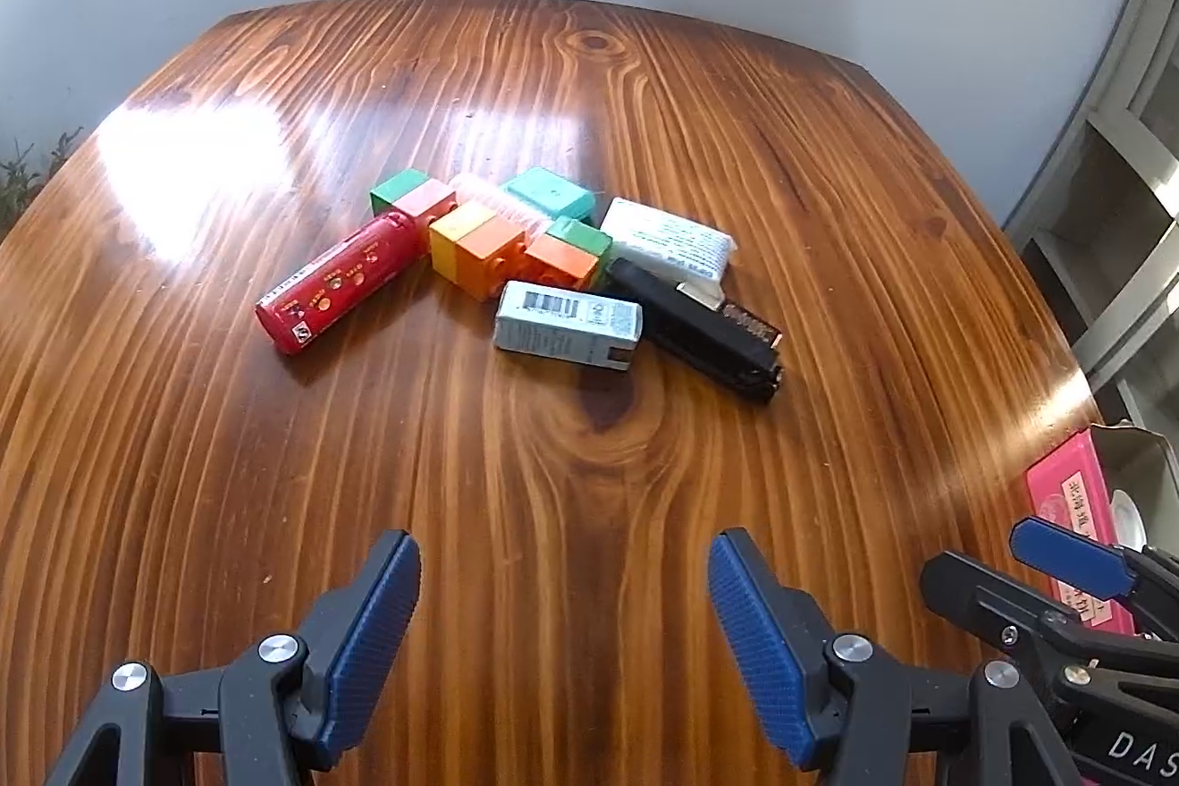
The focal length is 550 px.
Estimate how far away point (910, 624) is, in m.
0.207
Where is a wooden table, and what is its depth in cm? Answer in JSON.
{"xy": [210, 426], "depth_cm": 22.1}
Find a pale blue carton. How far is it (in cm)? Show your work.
Location: (568, 326)
Endpoints: (495, 313), (639, 339)
Size in pixels = √((639 − 495)² + (339 − 313)²) = 146 px
Physical size ≈ 6.5 cm
Distance = focal length × physical size / size in pixels = 550 × 6.5 / 146 = 24.5 cm
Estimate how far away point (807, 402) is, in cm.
26.8
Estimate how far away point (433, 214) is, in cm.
27.2
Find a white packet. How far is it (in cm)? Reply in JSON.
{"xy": [667, 238], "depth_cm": 29.1}
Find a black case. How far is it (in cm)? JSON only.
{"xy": [699, 332], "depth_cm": 25.1}
